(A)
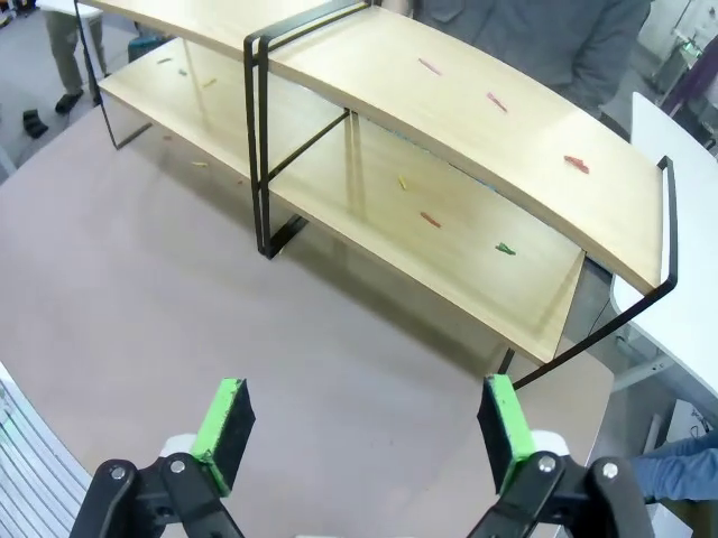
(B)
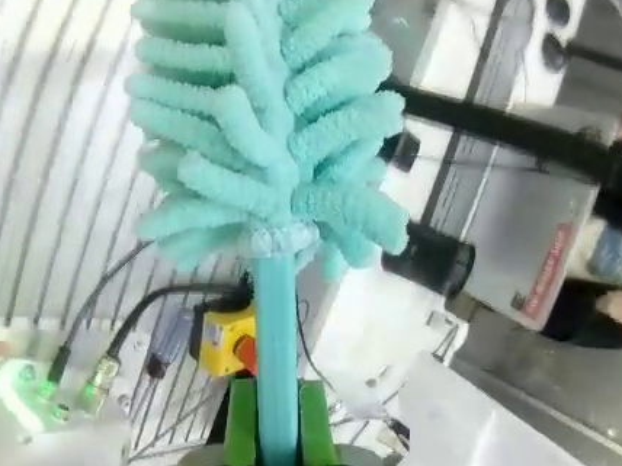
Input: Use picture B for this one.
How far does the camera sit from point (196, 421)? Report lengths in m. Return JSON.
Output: {"estimate_m": 0.669}
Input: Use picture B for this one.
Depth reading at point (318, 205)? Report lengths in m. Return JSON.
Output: {"estimate_m": 0.121}
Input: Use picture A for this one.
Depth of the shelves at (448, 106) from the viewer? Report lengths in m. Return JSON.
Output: {"estimate_m": 0.324}
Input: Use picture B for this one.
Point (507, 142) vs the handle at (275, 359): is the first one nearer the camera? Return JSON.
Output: {"estimate": false}
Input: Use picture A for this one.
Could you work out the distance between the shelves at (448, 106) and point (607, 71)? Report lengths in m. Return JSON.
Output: {"estimate_m": 0.564}
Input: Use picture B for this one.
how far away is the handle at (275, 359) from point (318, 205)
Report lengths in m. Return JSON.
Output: {"estimate_m": 0.037}
